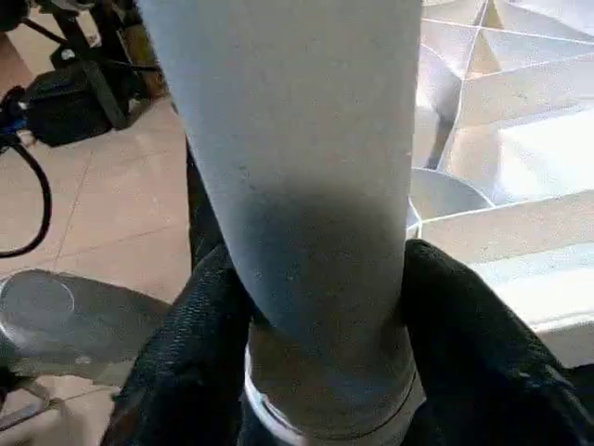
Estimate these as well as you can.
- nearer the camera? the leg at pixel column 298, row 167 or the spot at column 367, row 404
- the leg at pixel column 298, row 167
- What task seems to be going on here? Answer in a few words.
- Assembling plastic furniture
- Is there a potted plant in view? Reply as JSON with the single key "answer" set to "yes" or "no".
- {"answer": "no"}
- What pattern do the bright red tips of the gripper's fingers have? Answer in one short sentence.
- The gripper's finger tips are black, not bright red.
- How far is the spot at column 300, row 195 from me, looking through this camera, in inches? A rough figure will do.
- 3 in
